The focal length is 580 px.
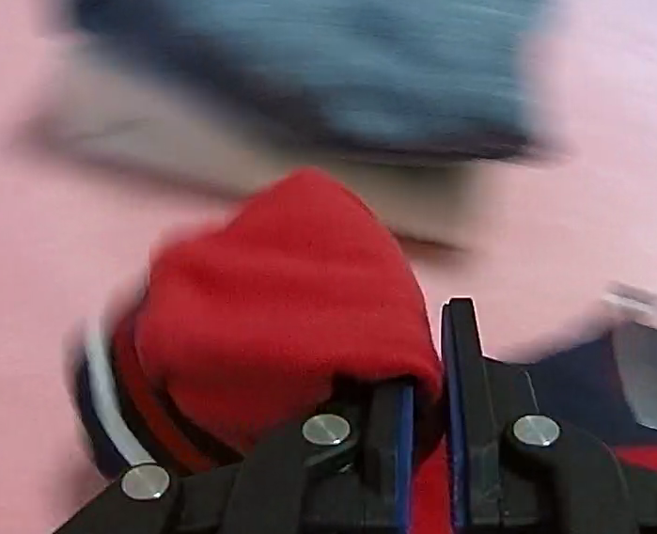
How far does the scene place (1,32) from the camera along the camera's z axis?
0.35 metres

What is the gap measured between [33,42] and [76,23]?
0.14m

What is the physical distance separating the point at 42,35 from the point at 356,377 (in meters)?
0.38

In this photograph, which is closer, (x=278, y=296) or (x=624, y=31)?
(x=278, y=296)

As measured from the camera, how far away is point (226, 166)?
29.8cm

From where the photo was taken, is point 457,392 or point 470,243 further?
point 470,243

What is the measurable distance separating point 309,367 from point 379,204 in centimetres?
19.7

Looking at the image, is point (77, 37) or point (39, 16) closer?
point (77, 37)

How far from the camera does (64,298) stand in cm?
24.8

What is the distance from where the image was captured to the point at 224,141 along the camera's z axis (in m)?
0.29

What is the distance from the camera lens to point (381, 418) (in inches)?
3.55

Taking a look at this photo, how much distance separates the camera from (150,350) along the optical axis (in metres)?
0.12

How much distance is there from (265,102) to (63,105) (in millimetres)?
125

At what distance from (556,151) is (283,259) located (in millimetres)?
333

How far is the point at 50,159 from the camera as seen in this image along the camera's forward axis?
29.5cm

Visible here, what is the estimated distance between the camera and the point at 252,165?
11.59 inches

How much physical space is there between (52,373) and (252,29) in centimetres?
17.6

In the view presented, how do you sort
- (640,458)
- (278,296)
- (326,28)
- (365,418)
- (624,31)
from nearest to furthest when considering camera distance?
(365,418), (278,296), (640,458), (326,28), (624,31)

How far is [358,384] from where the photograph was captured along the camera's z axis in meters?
0.10

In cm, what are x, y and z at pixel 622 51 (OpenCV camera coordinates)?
(32.2, -23.3, 54.8)

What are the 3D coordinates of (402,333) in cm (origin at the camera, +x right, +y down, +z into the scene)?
(1.3, 1.2, 10.6)

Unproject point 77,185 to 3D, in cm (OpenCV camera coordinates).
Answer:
(-13.6, -3.9, 29.1)

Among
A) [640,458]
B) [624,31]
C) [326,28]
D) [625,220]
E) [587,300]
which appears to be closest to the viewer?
[640,458]
